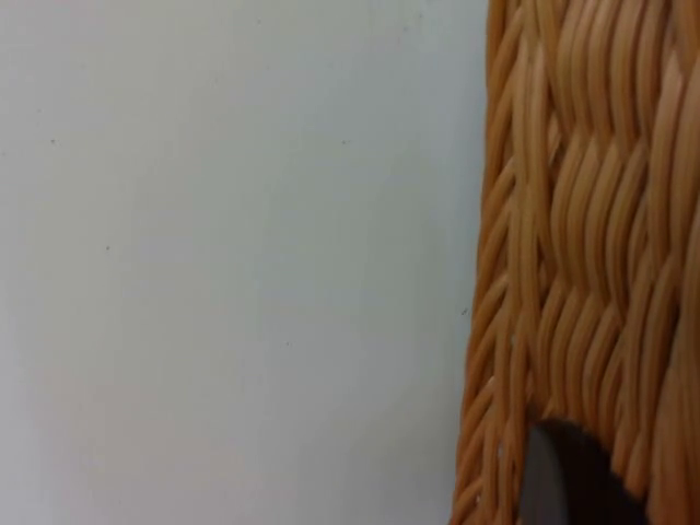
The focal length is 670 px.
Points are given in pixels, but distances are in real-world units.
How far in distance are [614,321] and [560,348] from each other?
11 millimetres

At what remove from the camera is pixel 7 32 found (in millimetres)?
169

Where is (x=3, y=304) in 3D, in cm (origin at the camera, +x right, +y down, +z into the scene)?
(-9.6, 0.8, 18.6)

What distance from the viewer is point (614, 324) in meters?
0.101

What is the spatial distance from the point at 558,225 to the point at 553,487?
0.039m

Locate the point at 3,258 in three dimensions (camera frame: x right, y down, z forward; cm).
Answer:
(-9.5, -0.4, 18.3)

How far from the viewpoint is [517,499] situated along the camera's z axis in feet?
0.430

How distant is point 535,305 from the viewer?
0.113 m

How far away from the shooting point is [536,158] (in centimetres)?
10.7

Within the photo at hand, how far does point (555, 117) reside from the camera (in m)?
0.106

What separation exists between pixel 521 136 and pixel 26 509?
7.07 inches

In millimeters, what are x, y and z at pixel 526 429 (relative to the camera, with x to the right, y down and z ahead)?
(32, 28, 124)

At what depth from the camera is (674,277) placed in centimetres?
8.7

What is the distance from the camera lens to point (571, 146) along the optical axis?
0.103 m

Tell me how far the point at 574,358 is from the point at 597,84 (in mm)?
42

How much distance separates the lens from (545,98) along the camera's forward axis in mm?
106
